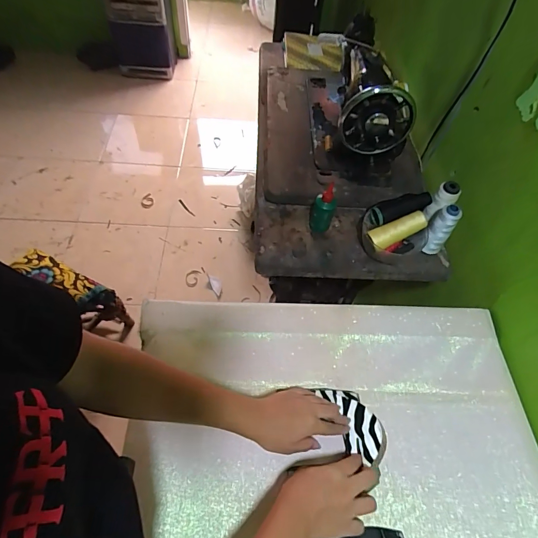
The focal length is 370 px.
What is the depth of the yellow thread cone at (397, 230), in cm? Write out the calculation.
Endpoints: (371, 242), (426, 218)
Real size ≈ 11.4 cm
Size in the image = √((426 − 371)² + (242 − 218)²) = 60 px
Distance = focal length × real size / size in the image = 370 × 11.4 / 60 = 70.3 cm
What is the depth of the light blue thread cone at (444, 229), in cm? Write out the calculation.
Endpoints: (455, 204), (425, 253)
Real size ≈ 11.1 cm
Size in the image = √((455 − 425)² + (253 − 204)²) = 57 px
Distance = focal length × real size / size in the image = 370 × 11.1 / 57 = 72.1 cm
